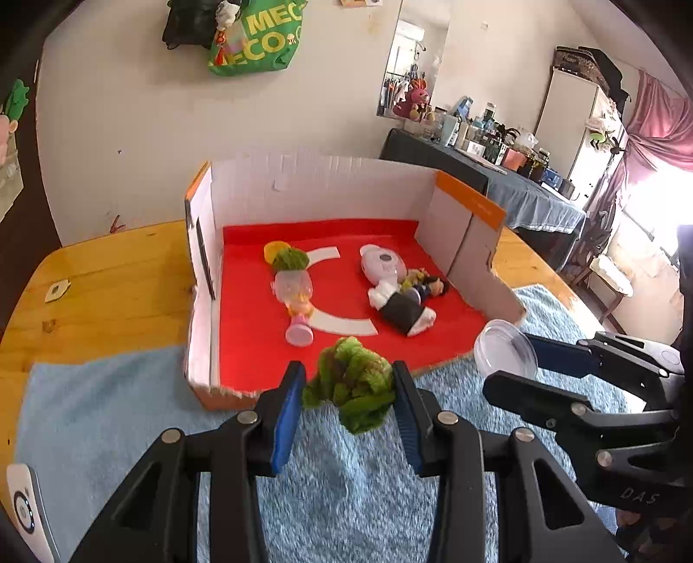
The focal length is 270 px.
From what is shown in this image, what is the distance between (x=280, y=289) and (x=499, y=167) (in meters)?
1.328

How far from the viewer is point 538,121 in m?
1.241

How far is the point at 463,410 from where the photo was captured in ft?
0.624

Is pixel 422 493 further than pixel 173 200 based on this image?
No

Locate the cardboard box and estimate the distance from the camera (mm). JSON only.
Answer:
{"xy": [329, 182], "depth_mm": 285}

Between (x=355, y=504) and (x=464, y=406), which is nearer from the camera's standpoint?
(x=355, y=504)

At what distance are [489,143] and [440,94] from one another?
0.369m

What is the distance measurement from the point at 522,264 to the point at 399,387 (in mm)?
441

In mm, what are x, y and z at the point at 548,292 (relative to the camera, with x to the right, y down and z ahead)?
(326, -12, 343)

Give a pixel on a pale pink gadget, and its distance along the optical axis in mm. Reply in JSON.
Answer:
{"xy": [383, 262], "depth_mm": 275}

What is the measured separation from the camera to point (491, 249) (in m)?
0.248

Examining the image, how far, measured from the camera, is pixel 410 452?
0.076 m

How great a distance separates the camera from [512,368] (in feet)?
0.401

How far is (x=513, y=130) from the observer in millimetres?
1187

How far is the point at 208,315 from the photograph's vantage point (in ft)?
0.679

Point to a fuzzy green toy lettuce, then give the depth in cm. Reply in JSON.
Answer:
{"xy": [353, 386], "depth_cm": 10.3}

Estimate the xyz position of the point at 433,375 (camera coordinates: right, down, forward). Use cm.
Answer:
(7.4, 6.4, 21.2)

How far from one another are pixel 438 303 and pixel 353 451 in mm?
177

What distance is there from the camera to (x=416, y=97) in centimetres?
99.3

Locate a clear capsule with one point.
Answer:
(292, 283)

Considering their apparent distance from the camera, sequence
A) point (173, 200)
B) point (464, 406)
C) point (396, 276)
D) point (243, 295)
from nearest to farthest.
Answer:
point (464, 406) → point (243, 295) → point (396, 276) → point (173, 200)
